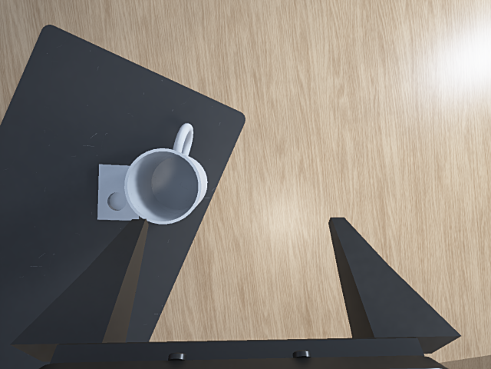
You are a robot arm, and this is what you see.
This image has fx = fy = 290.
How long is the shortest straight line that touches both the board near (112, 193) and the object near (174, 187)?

0.011 m

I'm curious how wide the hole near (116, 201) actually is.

0.025 m

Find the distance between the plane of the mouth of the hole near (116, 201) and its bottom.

0.008 m

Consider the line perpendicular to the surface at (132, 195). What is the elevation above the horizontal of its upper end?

1°

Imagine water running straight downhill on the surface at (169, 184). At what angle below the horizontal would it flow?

0°

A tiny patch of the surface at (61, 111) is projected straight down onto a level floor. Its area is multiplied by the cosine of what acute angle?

0°

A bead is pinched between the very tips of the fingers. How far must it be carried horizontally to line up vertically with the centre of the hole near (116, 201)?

0.154 m

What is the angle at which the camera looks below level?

85°

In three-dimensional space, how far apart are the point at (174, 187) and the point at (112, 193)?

0.083 m

